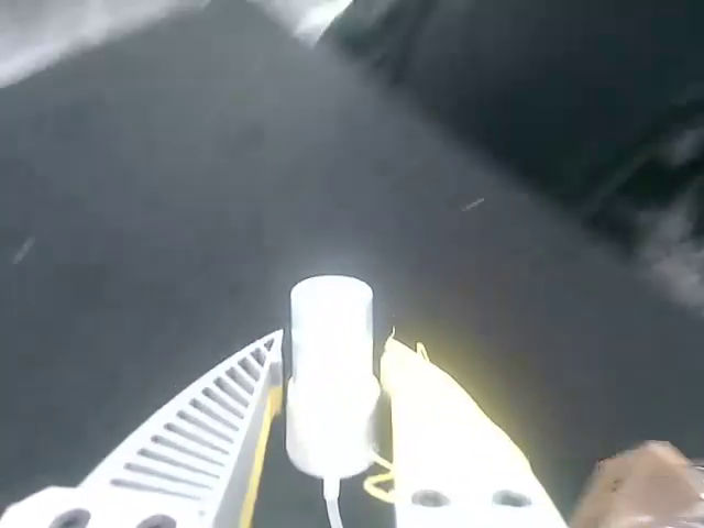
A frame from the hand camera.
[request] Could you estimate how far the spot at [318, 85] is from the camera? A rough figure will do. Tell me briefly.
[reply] Approximately 0.51 m.
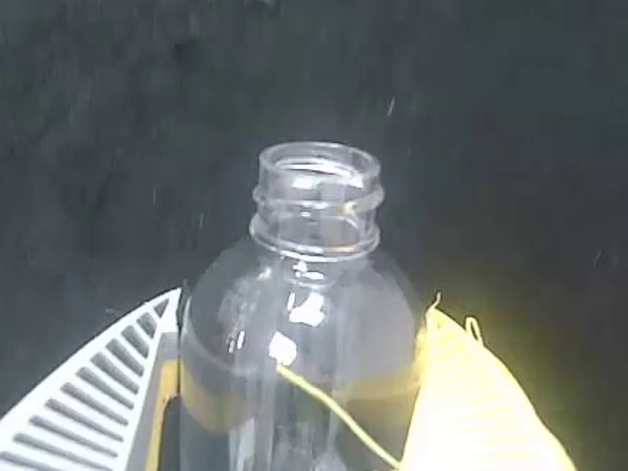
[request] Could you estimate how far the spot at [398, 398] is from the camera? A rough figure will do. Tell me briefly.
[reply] Approximately 0.11 m.
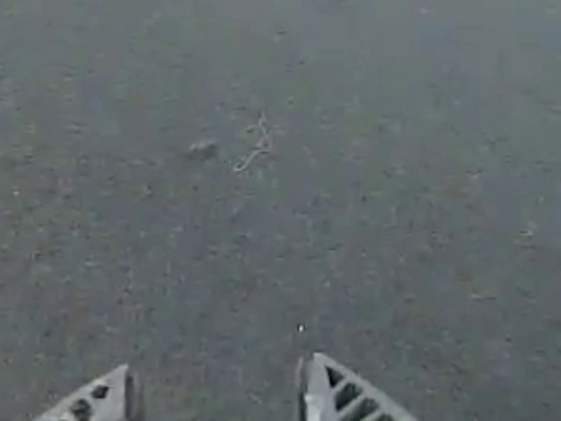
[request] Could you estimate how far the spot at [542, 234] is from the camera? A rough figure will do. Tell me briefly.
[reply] Approximately 0.27 m.
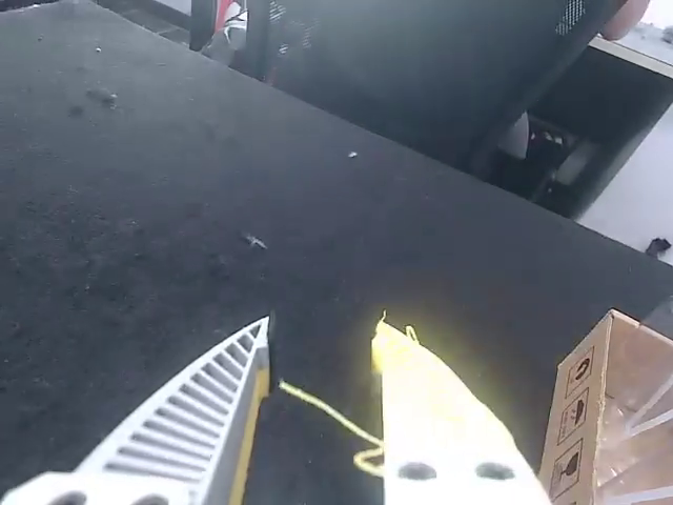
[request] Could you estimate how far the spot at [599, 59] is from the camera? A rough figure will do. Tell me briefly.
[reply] Approximately 1.06 m.
